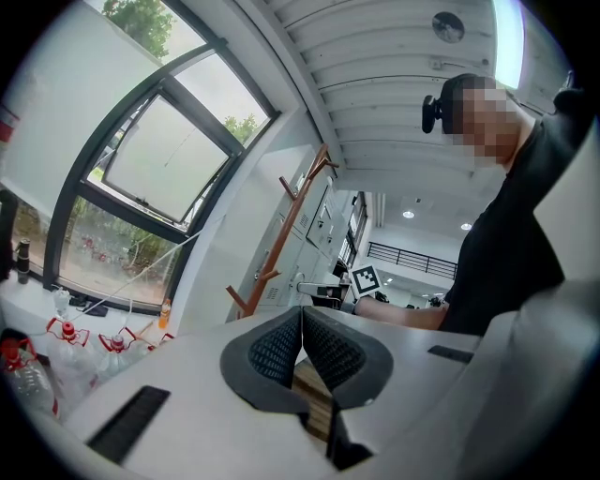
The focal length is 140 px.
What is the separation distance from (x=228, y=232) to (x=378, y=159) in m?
2.158

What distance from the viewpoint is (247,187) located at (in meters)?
0.876

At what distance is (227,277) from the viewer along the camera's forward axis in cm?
62.9

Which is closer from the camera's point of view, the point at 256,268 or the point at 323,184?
the point at 256,268

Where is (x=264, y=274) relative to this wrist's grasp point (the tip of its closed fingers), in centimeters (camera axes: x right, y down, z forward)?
(-12.9, 6.2, 33.3)

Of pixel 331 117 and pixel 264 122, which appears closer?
pixel 264 122

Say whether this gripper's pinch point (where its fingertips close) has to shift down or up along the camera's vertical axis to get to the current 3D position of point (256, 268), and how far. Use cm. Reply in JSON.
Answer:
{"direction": "down", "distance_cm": 8.4}

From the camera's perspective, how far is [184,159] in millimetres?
849

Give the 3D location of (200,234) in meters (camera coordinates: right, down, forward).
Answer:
(-0.801, -0.030, 0.973)

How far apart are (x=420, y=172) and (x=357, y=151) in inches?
37.90

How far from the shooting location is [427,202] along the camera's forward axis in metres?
4.092

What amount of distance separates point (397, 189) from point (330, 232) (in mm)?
1415

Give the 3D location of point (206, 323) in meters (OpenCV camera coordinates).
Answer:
(-0.496, 0.445, 0.589)

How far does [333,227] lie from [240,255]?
2.891 ft

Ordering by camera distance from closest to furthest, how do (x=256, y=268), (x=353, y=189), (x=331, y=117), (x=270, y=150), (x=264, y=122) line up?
(x=256, y=268)
(x=270, y=150)
(x=264, y=122)
(x=331, y=117)
(x=353, y=189)

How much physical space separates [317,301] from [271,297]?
0.489 meters

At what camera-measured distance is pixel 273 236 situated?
669mm

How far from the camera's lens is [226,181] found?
3.481 feet

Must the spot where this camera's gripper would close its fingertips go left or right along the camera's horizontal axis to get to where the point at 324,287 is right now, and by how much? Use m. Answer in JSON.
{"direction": "right", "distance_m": 0.047}

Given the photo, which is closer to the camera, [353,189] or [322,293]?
[322,293]

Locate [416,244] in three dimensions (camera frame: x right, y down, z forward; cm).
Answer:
(487.0, 23.9, 505.4)

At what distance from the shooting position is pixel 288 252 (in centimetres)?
79.7

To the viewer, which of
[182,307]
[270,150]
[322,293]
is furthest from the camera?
[270,150]

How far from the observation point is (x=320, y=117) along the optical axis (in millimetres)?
1321

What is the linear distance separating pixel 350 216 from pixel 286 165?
109.96 inches

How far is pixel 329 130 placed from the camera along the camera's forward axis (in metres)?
1.510

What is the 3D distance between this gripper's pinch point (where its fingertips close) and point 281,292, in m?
0.783
